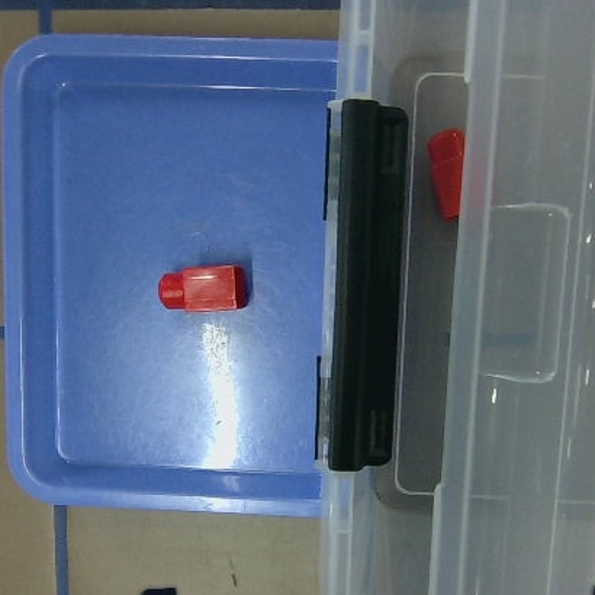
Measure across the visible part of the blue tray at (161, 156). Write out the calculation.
Real size ≈ 32.9 cm
Edge pixels: (153, 506), (170, 38)
Size in pixels = sqrt((170 - 153)^2 + (506 - 38)^2) = 468 px
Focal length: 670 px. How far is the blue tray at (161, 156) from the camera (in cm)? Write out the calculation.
Distance from the camera = focal length * real size / size in pixels = 670 * 32.9 / 468 = 47.1 cm
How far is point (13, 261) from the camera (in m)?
0.479
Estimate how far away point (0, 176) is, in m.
0.496
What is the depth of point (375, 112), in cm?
31.4
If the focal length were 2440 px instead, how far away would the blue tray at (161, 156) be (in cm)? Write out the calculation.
Distance from the camera = focal length * real size / size in pixels = 2440 * 32.9 / 468 = 171.5 cm
